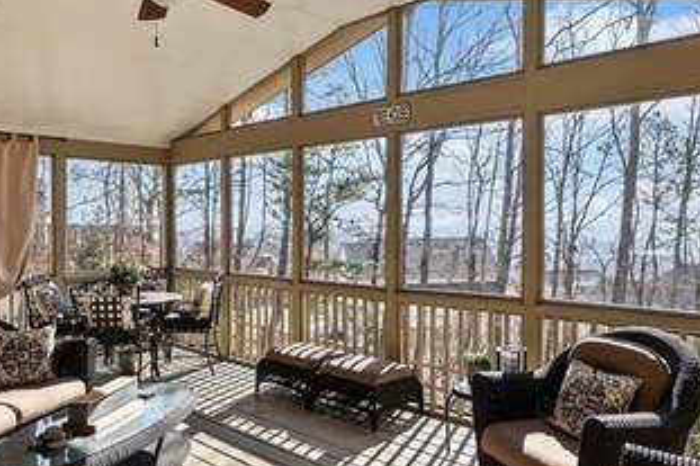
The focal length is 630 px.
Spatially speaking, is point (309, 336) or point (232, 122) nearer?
point (309, 336)

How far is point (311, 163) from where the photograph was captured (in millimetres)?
6660

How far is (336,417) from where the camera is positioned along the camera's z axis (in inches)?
199

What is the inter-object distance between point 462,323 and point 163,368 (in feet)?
12.4

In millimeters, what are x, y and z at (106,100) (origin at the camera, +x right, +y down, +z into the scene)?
(-2469, -1349, 7356)

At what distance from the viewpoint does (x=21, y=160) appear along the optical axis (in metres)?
7.63

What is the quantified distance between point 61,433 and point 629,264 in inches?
135

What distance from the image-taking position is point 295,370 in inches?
213

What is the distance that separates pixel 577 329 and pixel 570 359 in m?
0.96

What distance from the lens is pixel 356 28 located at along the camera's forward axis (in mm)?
6289

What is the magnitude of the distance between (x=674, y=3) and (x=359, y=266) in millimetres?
3463

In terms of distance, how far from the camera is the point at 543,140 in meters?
4.55

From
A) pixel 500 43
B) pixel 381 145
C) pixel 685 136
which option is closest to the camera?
pixel 685 136

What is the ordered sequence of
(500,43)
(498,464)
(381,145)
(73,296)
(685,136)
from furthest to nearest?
1. (73,296)
2. (381,145)
3. (500,43)
4. (685,136)
5. (498,464)

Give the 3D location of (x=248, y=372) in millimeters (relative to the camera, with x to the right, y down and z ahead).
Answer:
(-1035, 1519, 6921)

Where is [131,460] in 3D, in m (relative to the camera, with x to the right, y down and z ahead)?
(-1.21, 1.31, 3.73)

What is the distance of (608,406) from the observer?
294 centimetres

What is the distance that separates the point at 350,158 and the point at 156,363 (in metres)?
3.02

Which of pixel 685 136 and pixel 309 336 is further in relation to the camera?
pixel 309 336

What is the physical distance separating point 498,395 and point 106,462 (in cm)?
196

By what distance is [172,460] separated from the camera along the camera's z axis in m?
3.83

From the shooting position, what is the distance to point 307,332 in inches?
262
